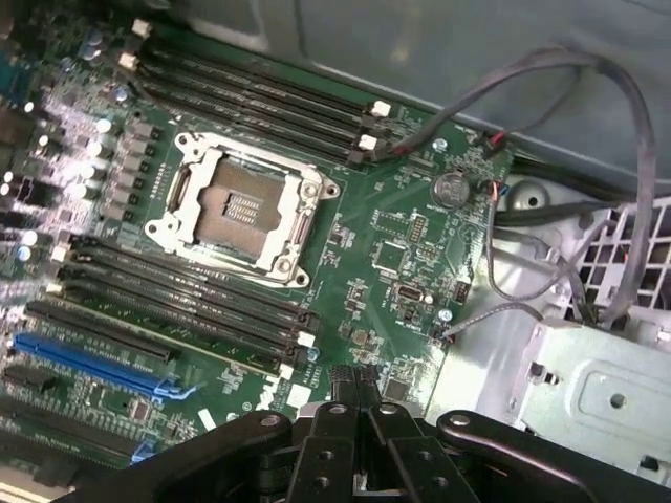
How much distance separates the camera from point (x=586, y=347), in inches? Somewhere near 7 inches.
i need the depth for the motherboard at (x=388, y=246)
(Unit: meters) Looks like 0.25 meters.
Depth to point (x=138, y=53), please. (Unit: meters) About 0.24 meters.
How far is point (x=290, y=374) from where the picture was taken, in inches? It's about 10 inches away.
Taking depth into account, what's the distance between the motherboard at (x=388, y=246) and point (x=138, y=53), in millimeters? The distance is about 183 millimeters.
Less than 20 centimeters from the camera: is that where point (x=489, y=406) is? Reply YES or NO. NO.
